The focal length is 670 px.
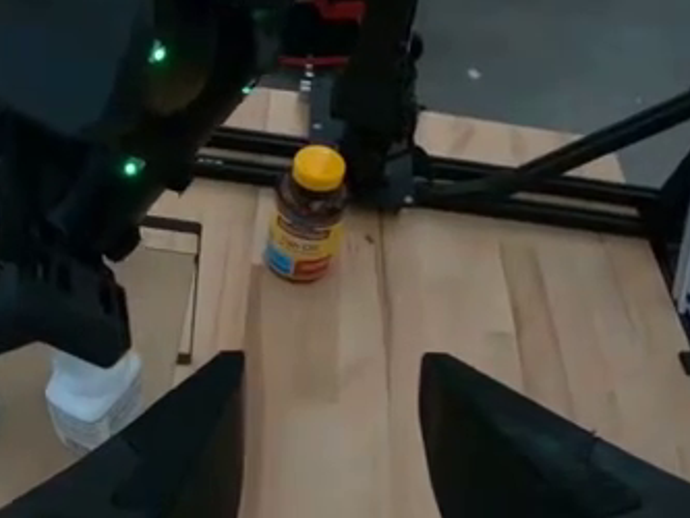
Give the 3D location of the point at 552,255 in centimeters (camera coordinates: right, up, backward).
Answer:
(23.6, 0.3, -79.8)

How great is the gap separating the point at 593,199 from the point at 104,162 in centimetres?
70.9

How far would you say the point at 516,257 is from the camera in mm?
783

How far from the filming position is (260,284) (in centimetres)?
68.0

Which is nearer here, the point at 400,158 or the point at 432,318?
the point at 432,318

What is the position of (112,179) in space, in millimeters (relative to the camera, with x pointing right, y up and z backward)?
(-102, 35, -287)

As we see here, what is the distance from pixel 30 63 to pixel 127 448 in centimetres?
18.8

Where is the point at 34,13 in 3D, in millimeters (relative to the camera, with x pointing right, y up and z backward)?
(-102, 81, -212)

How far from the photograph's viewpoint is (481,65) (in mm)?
2673

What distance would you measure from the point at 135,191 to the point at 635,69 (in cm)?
296.1

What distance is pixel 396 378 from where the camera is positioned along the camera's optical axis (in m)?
0.642

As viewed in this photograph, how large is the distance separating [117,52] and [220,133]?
59.7cm

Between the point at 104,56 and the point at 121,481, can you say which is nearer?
the point at 121,481

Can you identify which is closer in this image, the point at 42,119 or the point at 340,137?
the point at 42,119

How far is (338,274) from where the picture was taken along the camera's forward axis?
711mm

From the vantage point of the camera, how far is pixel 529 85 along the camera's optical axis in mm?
2642

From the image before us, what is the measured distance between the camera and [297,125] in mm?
853

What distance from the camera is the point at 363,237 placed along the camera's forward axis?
75.5 cm

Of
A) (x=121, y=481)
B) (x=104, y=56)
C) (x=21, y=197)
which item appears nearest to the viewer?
(x=121, y=481)

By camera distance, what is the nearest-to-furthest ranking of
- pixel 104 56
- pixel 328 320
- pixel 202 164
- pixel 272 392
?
pixel 104 56 → pixel 272 392 → pixel 328 320 → pixel 202 164

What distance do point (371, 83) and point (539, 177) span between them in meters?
0.232

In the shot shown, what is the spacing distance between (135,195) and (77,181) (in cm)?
2.7

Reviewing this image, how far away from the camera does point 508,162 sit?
88.7cm
